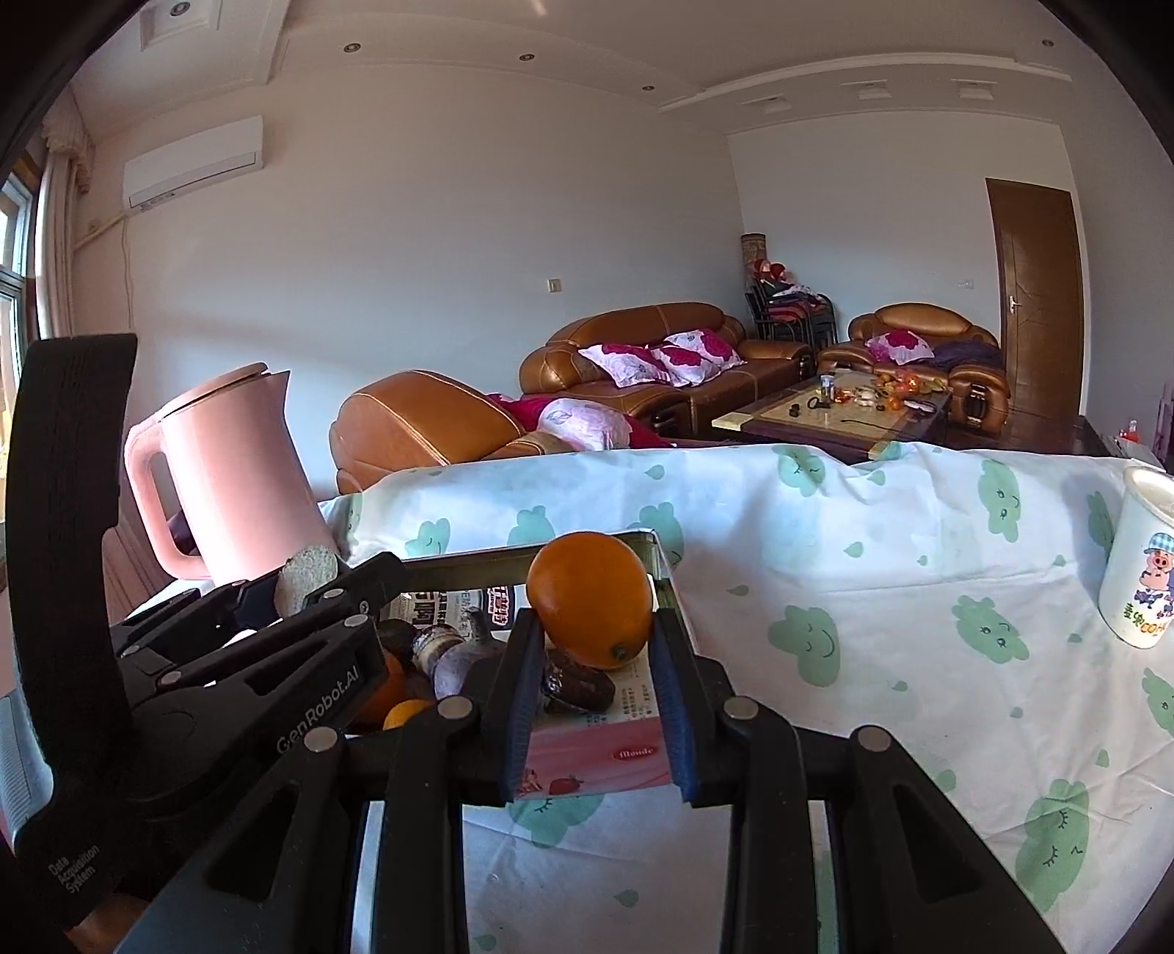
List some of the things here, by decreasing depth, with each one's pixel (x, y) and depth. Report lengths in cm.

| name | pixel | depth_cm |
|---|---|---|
| pink floral pillow | [706, 343] | 289.7 |
| brown leather sofa | [771, 367] | 287.1 |
| pink floral pillow | [899, 347] | 263.6 |
| pink floral pillow | [684, 367] | 257.9 |
| pink floral pillow | [627, 365] | 237.8 |
| wooden coffee table | [850, 433] | 139.1 |
| pink floral pillow | [583, 425] | 138.1 |
| brown leather sofa | [409, 419] | 118.7 |
| pink electric kettle | [247, 502] | 30.3 |
| dark brown date | [569, 685] | 19.7 |
| pink box | [622, 748] | 15.5 |

